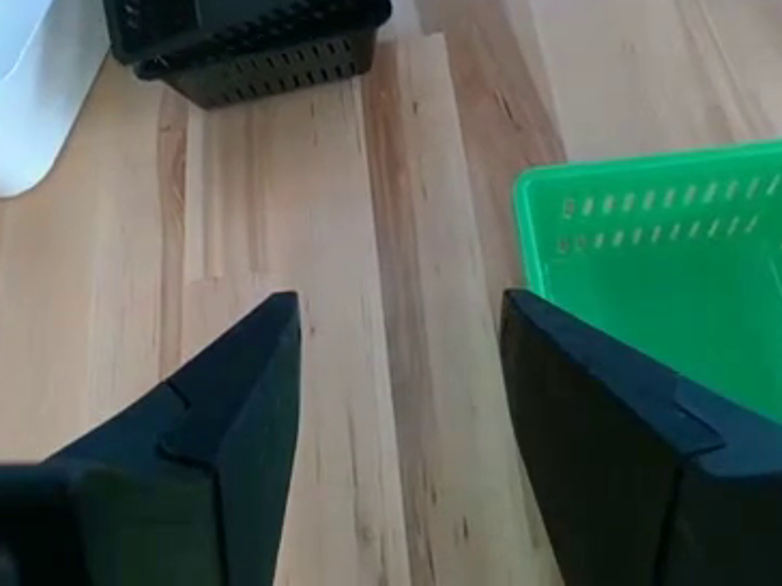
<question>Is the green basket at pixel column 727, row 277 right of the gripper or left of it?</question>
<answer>right</answer>
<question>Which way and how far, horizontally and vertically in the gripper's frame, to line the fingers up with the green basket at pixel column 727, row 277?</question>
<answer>14.2 cm right, 6.8 cm down</answer>
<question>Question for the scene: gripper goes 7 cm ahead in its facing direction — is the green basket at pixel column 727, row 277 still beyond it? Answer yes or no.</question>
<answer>yes</answer>
